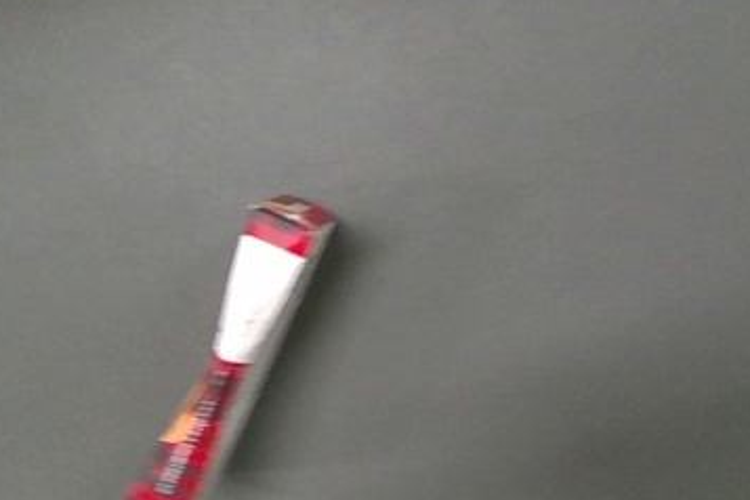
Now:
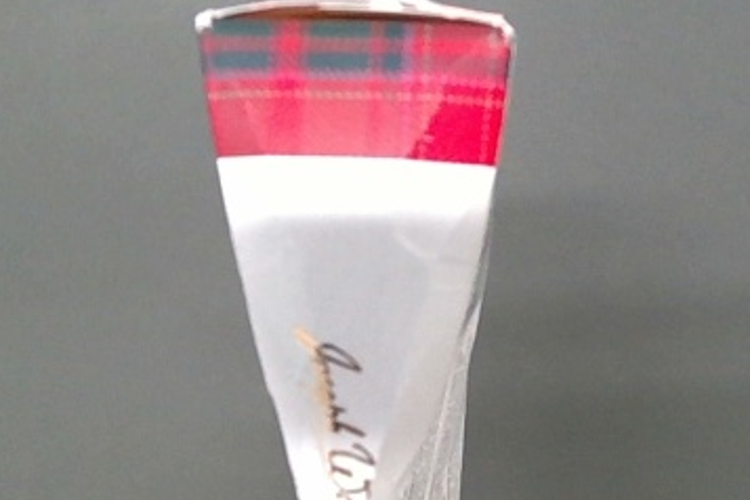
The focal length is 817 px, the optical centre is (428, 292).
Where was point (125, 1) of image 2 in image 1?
[69, 168]
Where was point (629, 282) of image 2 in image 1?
[561, 278]
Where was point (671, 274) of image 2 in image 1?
[596, 260]
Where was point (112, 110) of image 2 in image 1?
[83, 260]
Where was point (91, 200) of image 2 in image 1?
[86, 339]
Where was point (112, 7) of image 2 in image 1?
[61, 176]
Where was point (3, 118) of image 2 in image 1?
out of view
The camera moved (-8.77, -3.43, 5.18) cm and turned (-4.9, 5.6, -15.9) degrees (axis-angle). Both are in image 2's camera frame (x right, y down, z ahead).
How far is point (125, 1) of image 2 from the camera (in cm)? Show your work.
Same point in image 1: (69, 168)
Lens distortion: small
Corrected for the turn = (69, 168) rotated by (4.9, -5.6, 15.9) degrees = (23, -24)
Shift in x = 23 − 125 = -102 px
Pixels from centre = 23 − 428 = -405 px
Depth = (focal length × move right − pixels from centre × move ahead) / shift = (817 × (-8.77) − (-405) × 5.18) / (-102) = (-7165.09 − (-2097.9)) / (-102) = -5067.19 / (-102) = 49.7 cm
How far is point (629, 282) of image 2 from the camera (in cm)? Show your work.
Same point in image 1: (561, 278)
Lens distortion: small
Corrected for the turn = (561, 278) rotated by (4.9, -5.6, 15.9) degrees = (490, 235)
Shift in x = 490 − 629 = -139 px
Pixels from centre = 490 − 428 = 62 px
Depth = (focal length × move right − pixels from centre × move ahead) / shift = (817 × (-8.77) − 62 × 5.18) / (-139) = (-7165.09 − 321.16) / (-139) = -7486.25 / (-139) = 53.9 cm
